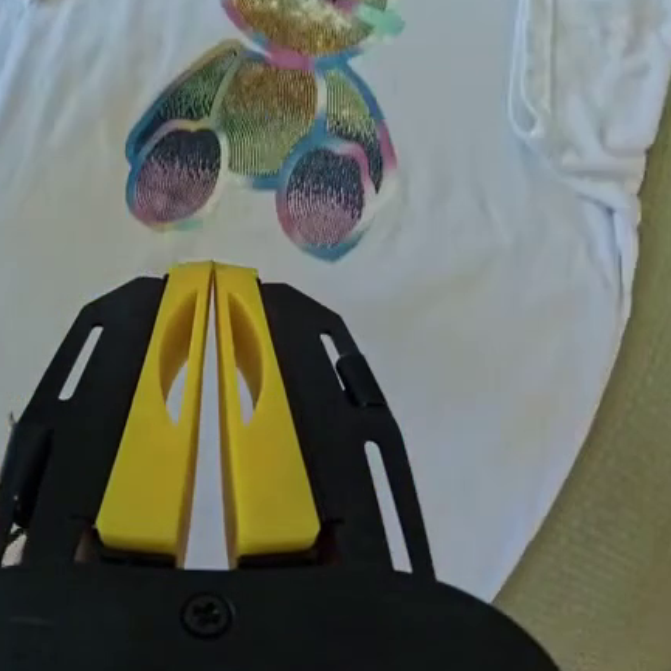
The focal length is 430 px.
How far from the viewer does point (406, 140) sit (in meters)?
0.246

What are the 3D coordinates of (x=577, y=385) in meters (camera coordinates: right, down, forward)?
(0.158, 0.034, 0.268)

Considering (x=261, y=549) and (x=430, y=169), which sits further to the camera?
(x=430, y=169)

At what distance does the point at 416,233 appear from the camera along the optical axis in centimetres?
25.0

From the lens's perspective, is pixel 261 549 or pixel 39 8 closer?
pixel 261 549

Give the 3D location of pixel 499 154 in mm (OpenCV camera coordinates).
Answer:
(107, -107, 253)

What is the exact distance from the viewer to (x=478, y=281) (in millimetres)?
255

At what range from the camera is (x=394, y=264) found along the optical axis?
0.250 meters

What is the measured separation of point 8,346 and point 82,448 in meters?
0.234

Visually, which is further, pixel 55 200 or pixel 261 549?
pixel 55 200

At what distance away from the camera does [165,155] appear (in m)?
0.233

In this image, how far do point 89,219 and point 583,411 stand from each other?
0.341 metres

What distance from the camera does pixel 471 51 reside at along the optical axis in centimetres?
25.1

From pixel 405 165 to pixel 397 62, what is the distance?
0.230 ft

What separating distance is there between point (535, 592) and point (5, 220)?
461 mm

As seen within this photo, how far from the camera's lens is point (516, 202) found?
0.255 meters

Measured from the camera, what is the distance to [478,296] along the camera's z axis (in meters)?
0.256

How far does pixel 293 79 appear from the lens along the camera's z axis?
23.8 centimetres

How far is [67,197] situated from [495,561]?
369 mm

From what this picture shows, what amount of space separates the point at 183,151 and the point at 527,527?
327mm

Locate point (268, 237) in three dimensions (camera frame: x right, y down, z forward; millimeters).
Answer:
(-37, -56, 243)
